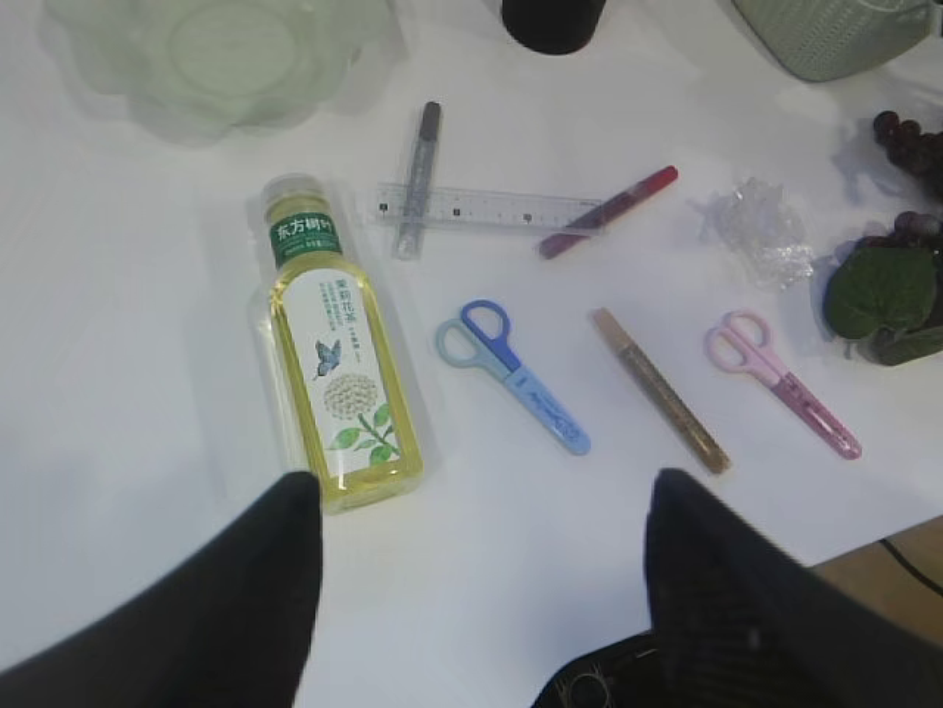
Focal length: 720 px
The bottle located at (358, 435), length end to end? Reply in plain English. The span of the bottle located at (358, 435) along its longest direction is 8.0 inches.
Is the bottle located at (358, 435)'s width bigger than 3 inches? Return a boolean. false
Which of the two, the bottle located at (358, 435) or the scissors located at (492, 354), is further from the camera? Reply in plain English. Of the bottle located at (358, 435) and the scissors located at (492, 354), the camera is farther from the scissors.
